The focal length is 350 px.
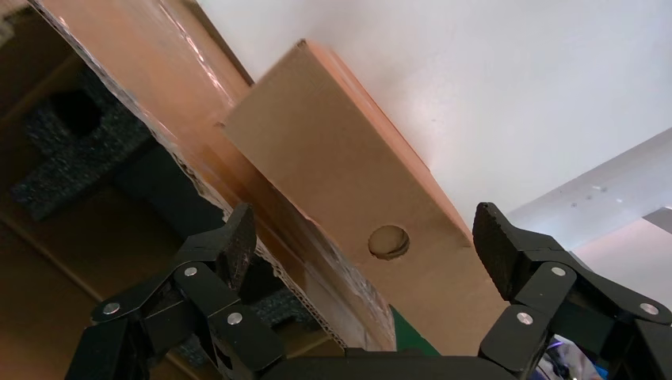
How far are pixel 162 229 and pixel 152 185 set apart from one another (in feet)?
0.228

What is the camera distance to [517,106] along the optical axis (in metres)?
0.325

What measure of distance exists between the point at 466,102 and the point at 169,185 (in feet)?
1.183

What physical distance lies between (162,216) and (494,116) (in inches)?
16.40

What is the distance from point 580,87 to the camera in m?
0.317

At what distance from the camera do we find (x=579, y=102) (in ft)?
1.063

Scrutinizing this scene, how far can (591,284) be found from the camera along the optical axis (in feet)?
0.327

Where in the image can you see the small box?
(341, 197)

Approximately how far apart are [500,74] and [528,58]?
0.086 feet

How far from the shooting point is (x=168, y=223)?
464 millimetres

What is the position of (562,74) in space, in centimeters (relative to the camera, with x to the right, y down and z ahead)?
(20.5, -11.0, 31.1)

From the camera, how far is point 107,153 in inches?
13.02

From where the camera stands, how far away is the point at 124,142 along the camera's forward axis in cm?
32.7

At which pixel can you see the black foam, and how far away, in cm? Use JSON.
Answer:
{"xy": [71, 142], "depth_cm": 32.8}

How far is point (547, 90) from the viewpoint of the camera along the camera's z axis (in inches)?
12.54

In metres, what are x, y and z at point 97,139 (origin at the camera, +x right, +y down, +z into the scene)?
(-0.228, -0.052, 0.326)
